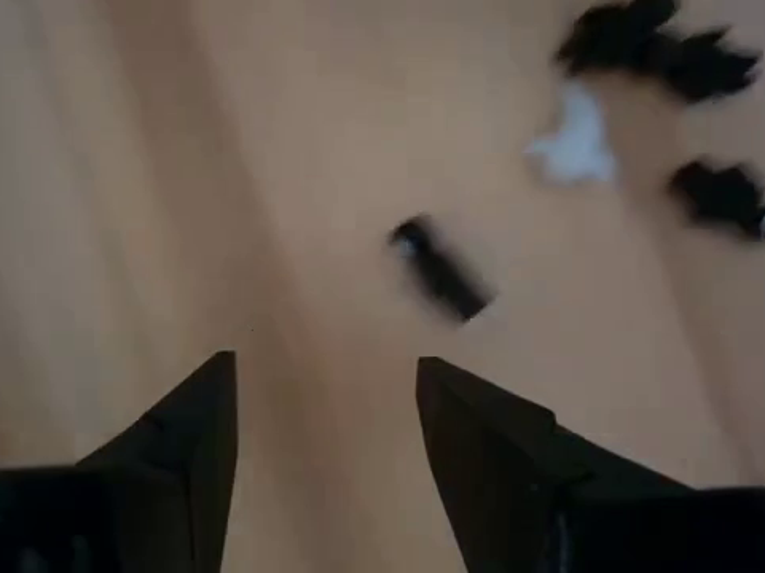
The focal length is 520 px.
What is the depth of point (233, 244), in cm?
16.0
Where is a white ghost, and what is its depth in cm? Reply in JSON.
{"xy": [576, 152], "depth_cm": 15.8}
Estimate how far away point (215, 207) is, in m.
0.160
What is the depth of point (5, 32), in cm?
16.1
